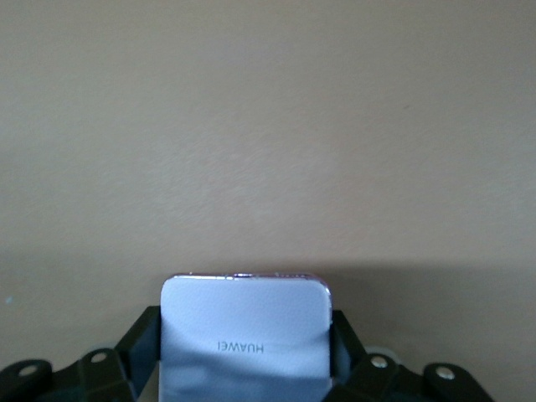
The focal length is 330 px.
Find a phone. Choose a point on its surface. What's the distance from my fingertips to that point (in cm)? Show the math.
Where the fingertips would meet: pixel (248, 320), depth ≈ 16.4 cm
Phone: pixel (246, 335), depth ≈ 13.4 cm
Forward = object depth - fingertip depth = 13.4 - 16.4 = -3.0 cm
Right of the fingertips ≈ 0.1 cm
Down from the fingertips ≈ -0.5 cm
Distance = sqrt(forward^2 + right^2 + down^2) = sqrt((-3.0)^2 + 0.1^2 + (-0.5)^2) = 3.0 cm
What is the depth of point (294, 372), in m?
0.131
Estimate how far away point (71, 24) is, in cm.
17.7
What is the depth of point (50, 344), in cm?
15.9
